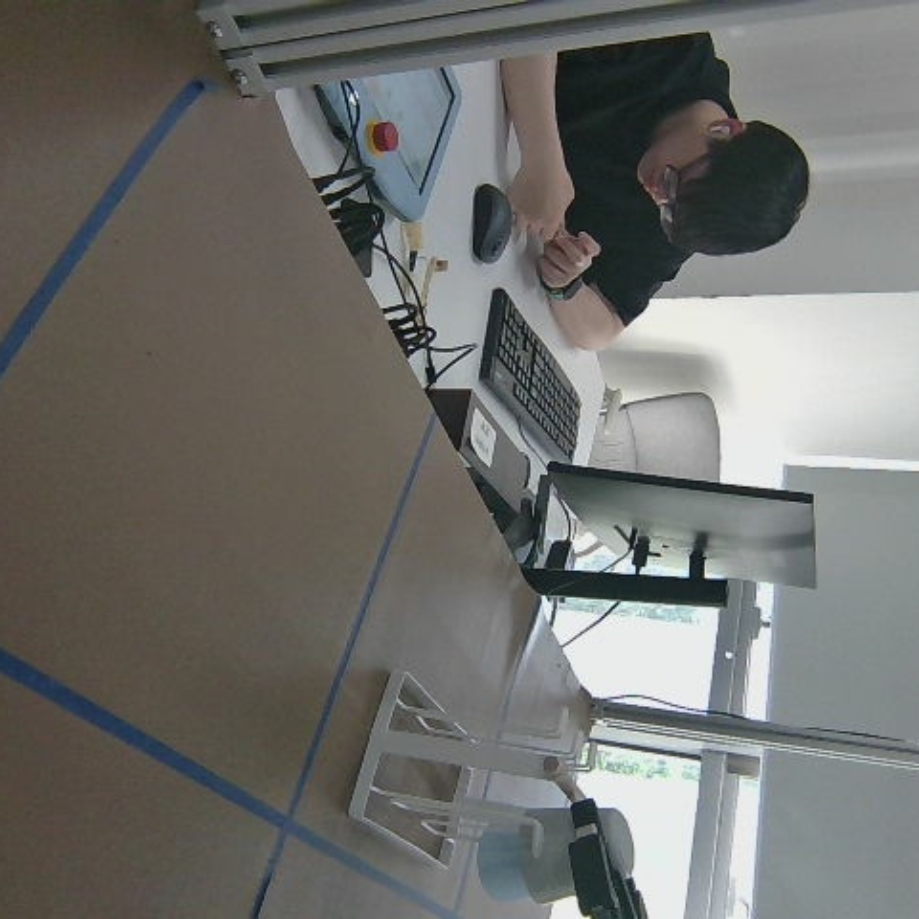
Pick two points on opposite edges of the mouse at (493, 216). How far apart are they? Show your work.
Actual span ≈ 9.9 cm
Opposite edges: (493, 186), (493, 261)
Span in pixels = 261 − 186 = 75 px
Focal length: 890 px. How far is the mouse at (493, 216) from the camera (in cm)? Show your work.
Distance from the camera = focal length × actual span / span in pixels = 890 × 9.9 / 75 = 117.5 cm
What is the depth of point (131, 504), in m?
0.51
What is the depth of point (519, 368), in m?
1.35
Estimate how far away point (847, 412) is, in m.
2.64
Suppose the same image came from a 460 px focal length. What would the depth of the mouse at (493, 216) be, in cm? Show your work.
Distance from the camera = focal length × actual span / span in pixels = 460 × 9.9 / 75 = 60.7 cm
